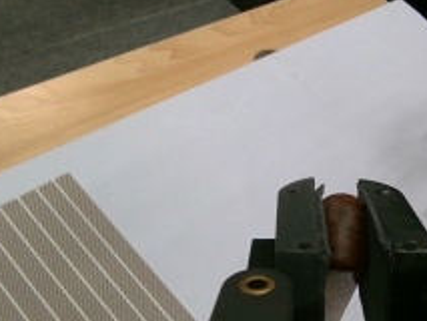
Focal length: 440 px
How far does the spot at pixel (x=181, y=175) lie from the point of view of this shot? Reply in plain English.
36.1 centimetres.
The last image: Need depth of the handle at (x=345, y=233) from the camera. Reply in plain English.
About 9.3 centimetres from the camera.
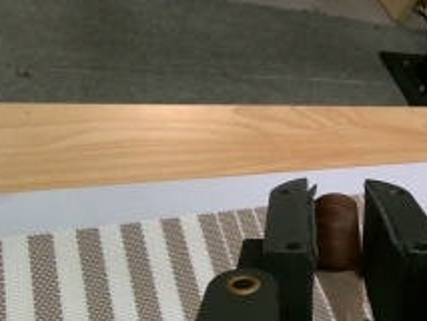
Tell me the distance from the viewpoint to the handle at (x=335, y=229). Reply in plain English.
Looks like 9.7 centimetres.
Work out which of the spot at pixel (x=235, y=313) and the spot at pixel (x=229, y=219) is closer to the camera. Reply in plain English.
The spot at pixel (x=235, y=313), it seems.
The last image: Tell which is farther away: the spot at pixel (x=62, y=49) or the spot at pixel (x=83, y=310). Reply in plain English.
Probably the spot at pixel (x=62, y=49).
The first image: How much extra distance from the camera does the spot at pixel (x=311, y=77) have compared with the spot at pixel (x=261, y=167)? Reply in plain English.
Looks like 7.7 centimetres.
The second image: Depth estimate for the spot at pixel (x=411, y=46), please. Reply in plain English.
It's roughly 185.5 centimetres from the lens.
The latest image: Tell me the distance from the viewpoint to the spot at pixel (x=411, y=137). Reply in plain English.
Around 40.7 centimetres.
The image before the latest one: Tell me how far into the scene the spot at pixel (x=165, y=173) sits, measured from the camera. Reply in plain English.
Depth: 36.0 centimetres.
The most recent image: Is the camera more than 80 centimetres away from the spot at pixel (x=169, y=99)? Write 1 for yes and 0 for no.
1
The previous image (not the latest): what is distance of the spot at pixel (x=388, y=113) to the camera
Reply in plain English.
Somewhere near 44.1 centimetres.
